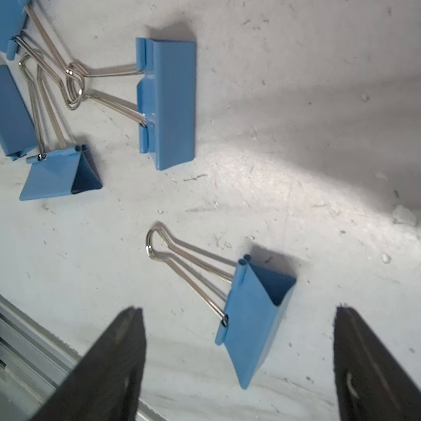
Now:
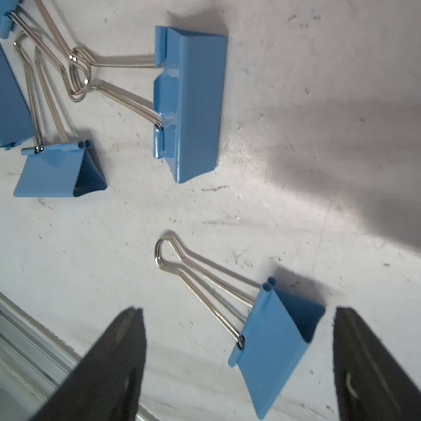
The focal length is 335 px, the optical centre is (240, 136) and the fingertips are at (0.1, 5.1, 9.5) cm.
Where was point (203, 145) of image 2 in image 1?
[180, 137]
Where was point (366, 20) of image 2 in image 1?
[304, 19]
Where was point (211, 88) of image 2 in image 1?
[184, 87]
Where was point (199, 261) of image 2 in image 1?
[185, 248]
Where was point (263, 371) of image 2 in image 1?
[245, 345]
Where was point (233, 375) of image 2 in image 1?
[220, 355]
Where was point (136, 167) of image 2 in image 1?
[126, 166]
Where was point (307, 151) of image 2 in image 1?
[268, 135]
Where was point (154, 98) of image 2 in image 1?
[138, 100]
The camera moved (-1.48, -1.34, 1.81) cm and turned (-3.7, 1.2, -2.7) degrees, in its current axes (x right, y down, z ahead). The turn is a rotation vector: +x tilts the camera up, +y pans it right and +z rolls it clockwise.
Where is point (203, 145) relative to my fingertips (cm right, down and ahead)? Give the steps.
In image 1: (180, 137)
Lens distortion: small
Corrected for the turn = (180, 137) rotated by (3.7, -1.2, 2.7) degrees = (173, 112)
Parallax in y = 112 - 145 = -33 px
Pixels from centre = 112 - 136 = -24 px
Depth = (focal length · move down - pixels from centre · move ahead) / parallax = (335 · (-1.34) - (-24) · 1.81) / (-33) = (-448.9 - (-43.44)) / (-33) = -405.46 / (-33) = 12.3 cm
Right of the camera = (x - centre x) · depth / focal length = (203 - 240) · 12.3 / 335 = -1.4 cm
Down from the camera = (y - centre y) · depth / focal length = (145 - 136) · 12.3 / 335 = 0.3 cm
Offset = (right, down, depth) - fingertips = (-1.4, 0.3, 12.3) - (0.1, 5.1, 9.5) = (-1.5, -4.8, 2.8) cm
If I closed now, would that point be between the fingertips? no
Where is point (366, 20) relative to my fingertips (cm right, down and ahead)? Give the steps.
In image 1: (304, 19)
Lens distortion: small
Corrected for the turn = (304, 19) rotated by (3.7, -1.2, 2.7) degrees = (304, -2)
Parallax in x = 304 - 366 = -62 px
Pixels from centre = 304 - 240 = 64 px
Depth = (focal length · move right - pixels from centre · move ahead) / parallax = (335 · (-1.48) - 64 · 1.81) / (-62) = (-495.8 - 115.84) / (-62) = -611.64 / (-62) = 9.9 cm
Right of the camera ≈ 3.7 cm
Down from the camera ≈ -3.2 cm
Offset = (right, down, depth) - fingertips = (3.7, -3.2, 9.9) - (0.1, 5.1, 9.5) = (3.6, -8.3, 0.4) cm
If I closed now, would that point be between the fingertips? no
